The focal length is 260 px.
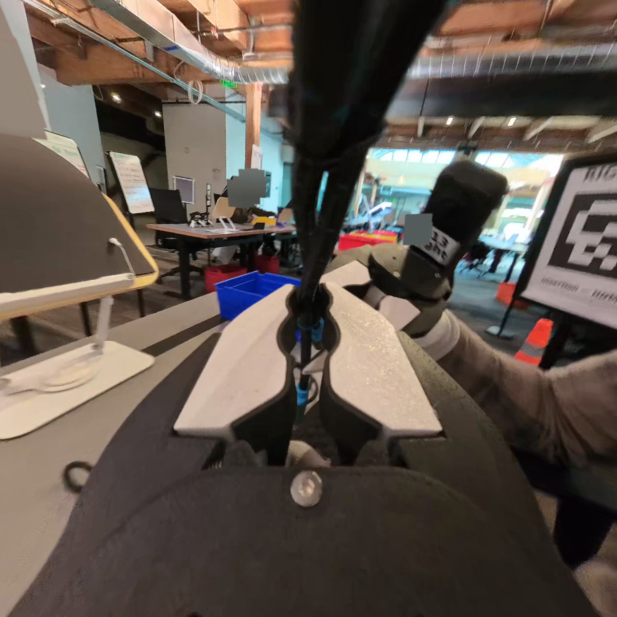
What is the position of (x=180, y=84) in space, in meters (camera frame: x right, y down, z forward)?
(-2.204, -3.856, 4.466)

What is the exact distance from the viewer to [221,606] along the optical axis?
0.120 feet

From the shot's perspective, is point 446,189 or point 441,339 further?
point 441,339

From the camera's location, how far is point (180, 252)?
256.6 centimetres

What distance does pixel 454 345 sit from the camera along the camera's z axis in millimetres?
285

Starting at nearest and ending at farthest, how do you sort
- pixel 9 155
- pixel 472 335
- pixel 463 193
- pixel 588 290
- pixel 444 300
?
pixel 463 193
pixel 444 300
pixel 472 335
pixel 9 155
pixel 588 290

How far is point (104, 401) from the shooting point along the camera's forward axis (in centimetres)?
41.5

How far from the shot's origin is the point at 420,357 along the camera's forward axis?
83 millimetres

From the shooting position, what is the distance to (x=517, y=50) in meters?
2.670

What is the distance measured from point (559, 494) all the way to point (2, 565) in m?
0.587

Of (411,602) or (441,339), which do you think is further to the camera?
(441,339)

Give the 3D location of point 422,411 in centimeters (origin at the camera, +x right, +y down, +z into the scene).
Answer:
(2.9, 2.6, 6.7)

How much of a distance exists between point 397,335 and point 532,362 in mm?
1438

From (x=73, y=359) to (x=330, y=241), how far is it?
62.9 centimetres

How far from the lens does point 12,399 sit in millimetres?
394

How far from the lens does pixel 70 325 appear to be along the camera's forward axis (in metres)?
2.018

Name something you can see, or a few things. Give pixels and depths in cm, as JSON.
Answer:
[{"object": "blue bin", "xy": [247, 293], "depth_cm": 66.5}, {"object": "orange cone", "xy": [534, 340], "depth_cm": 118.8}, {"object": "marker sign", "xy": [584, 233], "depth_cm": 51.7}]

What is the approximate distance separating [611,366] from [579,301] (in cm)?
32.0
